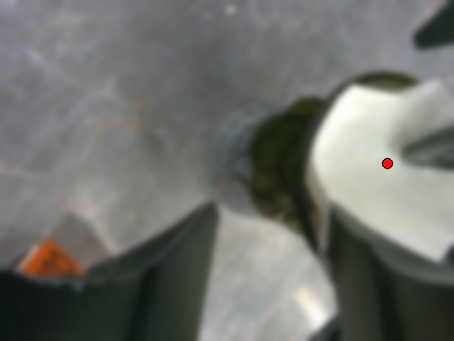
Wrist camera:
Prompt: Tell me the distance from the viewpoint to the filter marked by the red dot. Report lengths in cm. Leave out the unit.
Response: 16.9

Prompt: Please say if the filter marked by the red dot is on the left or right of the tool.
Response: right

